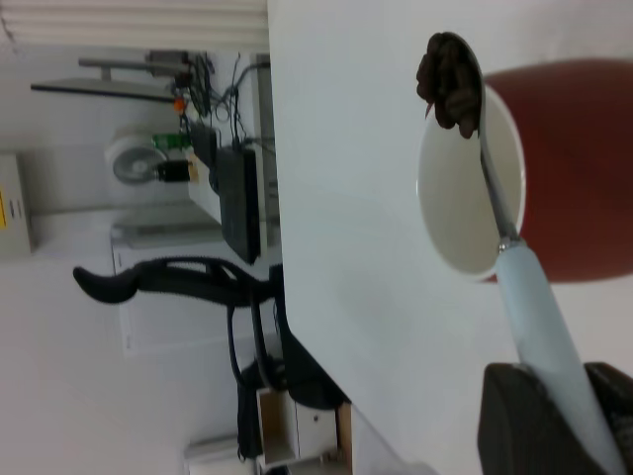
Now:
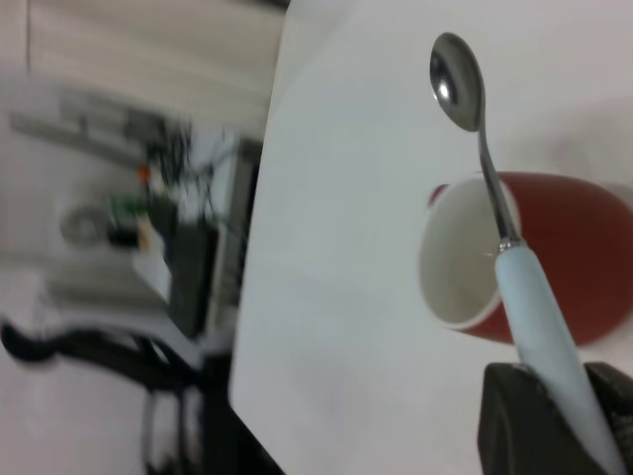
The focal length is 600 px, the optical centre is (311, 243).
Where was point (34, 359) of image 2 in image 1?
[121, 300]
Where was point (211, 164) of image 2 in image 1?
[233, 84]
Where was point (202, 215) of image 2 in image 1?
[235, 138]
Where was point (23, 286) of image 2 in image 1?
[93, 233]
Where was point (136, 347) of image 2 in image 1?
[206, 271]
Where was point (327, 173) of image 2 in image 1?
[335, 80]
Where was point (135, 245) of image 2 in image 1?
[188, 178]
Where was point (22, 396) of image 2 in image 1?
[118, 333]
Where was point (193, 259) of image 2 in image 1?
[235, 185]
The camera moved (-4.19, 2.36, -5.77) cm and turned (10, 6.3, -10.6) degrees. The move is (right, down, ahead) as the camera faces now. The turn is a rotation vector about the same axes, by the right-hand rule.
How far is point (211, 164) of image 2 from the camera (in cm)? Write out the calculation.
Same point in image 1: (233, 84)
Lens distortion: small
Without the rotation = (233, 84) rotated by (-10, -6.3, 10.6) degrees = (189, 173)
Shift in x = 189 - 211 = -22 px
Pixels from centre = 189 - 311 = -122 px
Depth = (focal length * move right - pixels from centre * move ahead) / shift = (600 * (-4.19) - (-122) * (-5.77)) / (-22) = (-2514 - 703.94) / (-22) = -3217.94 / (-22) = 146.3 cm
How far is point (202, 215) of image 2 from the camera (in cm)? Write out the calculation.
Same point in image 1: (235, 138)
Lens distortion: small
Without the rotation = (235, 138) rotated by (-10, -6.3, 10.6) degrees = (180, 224)
Shift in x = 180 - 202 = -22 px
Pixels from centre = 180 - 311 = -131 px
Depth = (focal length * move right - pixels from centre * move ahead) / shift = (600 * (-4.19) - (-131) * (-5.77)) / (-22) = (-2514 - 755.87) / (-22) = -3269.87 / (-22) = 148.6 cm
